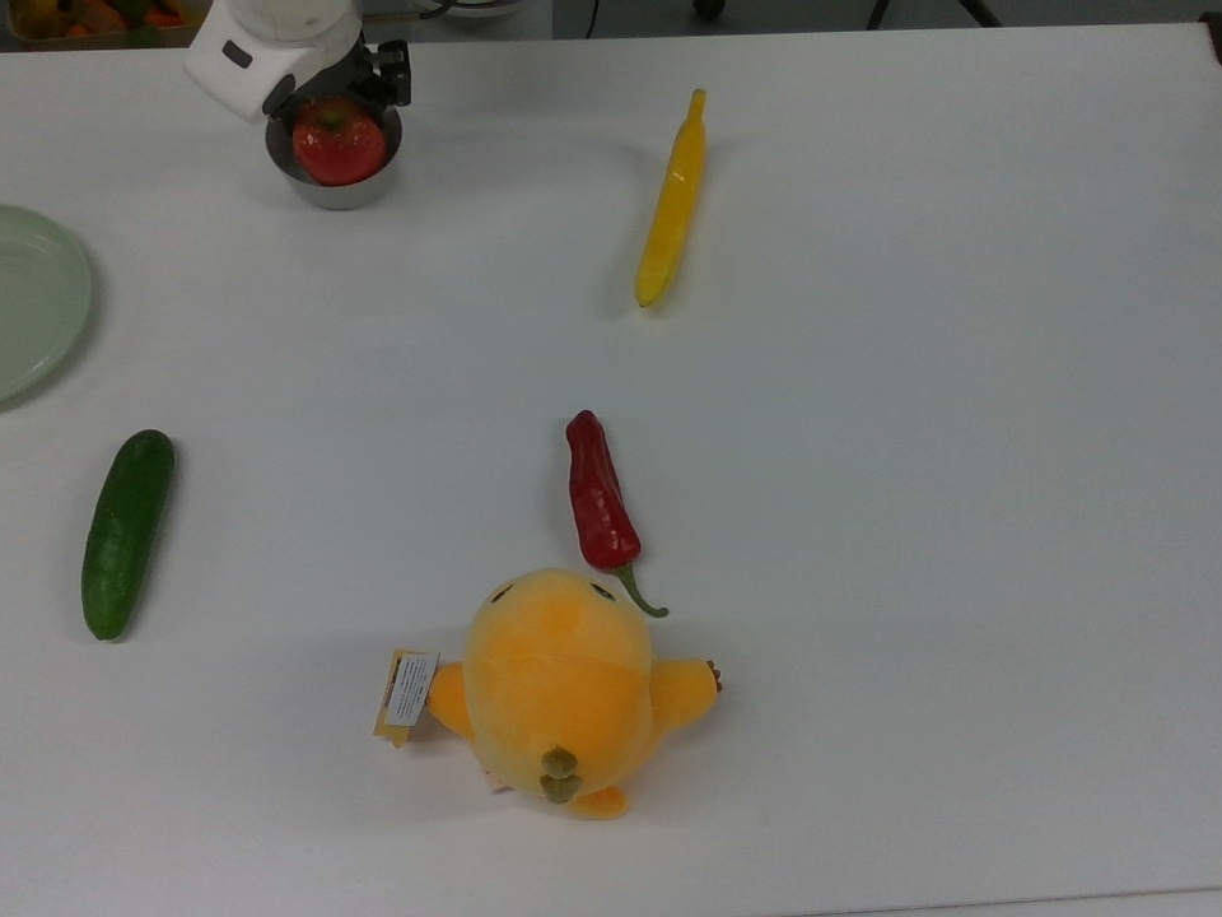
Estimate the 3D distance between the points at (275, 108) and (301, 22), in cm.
19.2
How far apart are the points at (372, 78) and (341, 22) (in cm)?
16.8
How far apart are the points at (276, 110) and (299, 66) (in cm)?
15.7
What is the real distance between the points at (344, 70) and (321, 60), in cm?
5.3
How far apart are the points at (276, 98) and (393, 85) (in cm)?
14.7
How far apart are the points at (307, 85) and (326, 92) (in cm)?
1.7
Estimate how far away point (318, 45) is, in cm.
76.3
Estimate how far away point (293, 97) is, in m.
0.886
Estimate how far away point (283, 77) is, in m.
0.763
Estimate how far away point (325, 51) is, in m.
0.777
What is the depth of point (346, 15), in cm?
75.9
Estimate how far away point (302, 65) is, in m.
0.770
